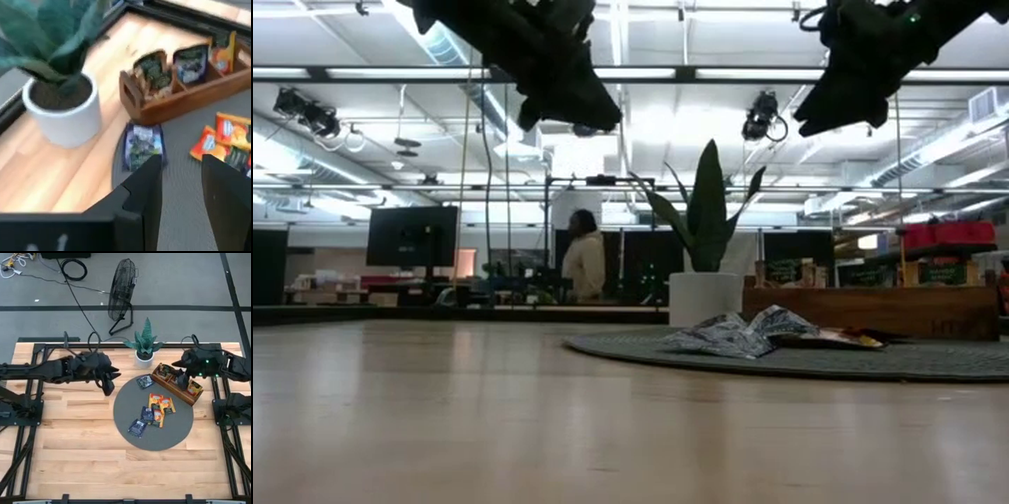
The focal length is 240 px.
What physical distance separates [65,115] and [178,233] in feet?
0.656

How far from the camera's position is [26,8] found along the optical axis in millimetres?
279

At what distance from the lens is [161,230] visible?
294mm

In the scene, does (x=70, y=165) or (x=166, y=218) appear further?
(x=70, y=165)

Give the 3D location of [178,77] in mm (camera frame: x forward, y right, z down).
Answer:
(403, 89, -81)

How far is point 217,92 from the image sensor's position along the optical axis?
395mm

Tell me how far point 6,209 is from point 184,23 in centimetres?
49.0

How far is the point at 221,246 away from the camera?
7.9 centimetres

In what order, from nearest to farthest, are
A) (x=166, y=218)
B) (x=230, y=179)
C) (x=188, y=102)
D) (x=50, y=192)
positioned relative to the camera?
(x=230, y=179) < (x=166, y=218) < (x=50, y=192) < (x=188, y=102)

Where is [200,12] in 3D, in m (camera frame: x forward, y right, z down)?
(0.566, 0.182, -0.274)

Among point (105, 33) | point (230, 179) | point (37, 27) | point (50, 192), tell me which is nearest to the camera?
point (230, 179)

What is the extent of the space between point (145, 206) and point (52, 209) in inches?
11.14

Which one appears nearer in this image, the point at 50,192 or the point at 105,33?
the point at 50,192

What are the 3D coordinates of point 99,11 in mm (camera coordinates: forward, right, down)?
(211, -22, -97)

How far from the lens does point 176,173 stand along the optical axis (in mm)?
338

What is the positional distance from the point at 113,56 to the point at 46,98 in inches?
8.10

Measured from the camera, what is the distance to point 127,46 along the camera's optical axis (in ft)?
1.683

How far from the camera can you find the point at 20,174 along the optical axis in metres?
0.346

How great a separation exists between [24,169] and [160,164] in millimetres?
300

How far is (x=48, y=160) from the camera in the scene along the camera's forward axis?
0.357m

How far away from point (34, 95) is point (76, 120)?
0.065 m

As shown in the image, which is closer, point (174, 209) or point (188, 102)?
point (174, 209)

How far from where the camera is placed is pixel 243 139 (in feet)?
1.180
